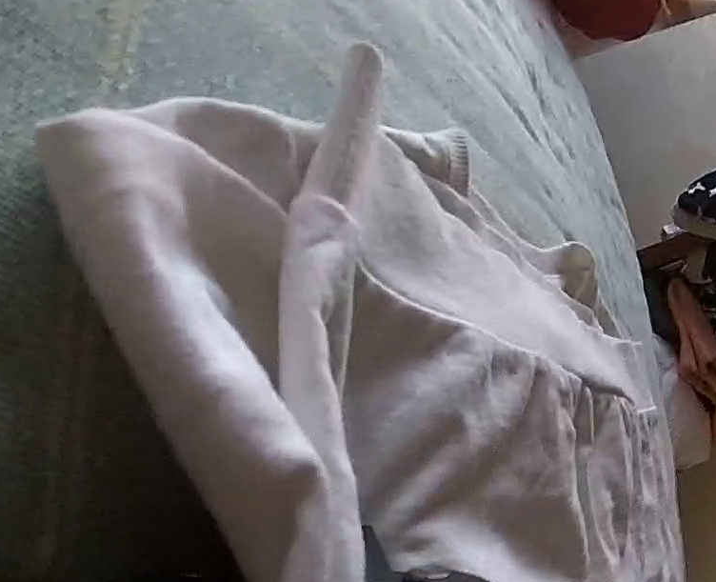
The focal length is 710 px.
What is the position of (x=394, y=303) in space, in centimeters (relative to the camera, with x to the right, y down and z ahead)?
(0.8, 0.3, 15.2)

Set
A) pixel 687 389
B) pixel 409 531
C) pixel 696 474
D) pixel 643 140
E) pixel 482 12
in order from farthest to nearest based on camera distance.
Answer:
1. pixel 643 140
2. pixel 696 474
3. pixel 687 389
4. pixel 482 12
5. pixel 409 531

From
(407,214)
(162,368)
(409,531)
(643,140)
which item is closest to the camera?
(162,368)

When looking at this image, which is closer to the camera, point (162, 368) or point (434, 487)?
point (162, 368)

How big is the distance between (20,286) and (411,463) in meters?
0.089

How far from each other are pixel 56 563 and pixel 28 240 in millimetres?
46

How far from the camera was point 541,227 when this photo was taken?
1.197 ft

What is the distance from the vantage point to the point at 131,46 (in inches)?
5.00

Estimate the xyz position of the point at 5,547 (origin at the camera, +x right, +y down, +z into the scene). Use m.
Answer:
(-0.046, 0.033, 0.078)

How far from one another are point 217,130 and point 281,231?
23mm

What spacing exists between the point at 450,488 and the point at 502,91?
0.941 ft

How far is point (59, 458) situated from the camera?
3.51 inches

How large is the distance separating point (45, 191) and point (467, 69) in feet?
0.905

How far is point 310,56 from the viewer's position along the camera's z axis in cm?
19.2

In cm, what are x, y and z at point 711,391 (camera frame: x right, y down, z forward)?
(67.1, 17.2, 119.6)

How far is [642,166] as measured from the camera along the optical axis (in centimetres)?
173.7

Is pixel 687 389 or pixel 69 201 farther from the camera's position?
pixel 687 389

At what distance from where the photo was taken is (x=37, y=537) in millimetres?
83

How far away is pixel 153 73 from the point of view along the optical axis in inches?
5.12

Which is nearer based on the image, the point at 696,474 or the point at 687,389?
the point at 687,389

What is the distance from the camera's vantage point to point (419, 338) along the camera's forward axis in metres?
0.157

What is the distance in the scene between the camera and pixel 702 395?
121.6 centimetres

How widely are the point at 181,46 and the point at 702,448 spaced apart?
1327mm
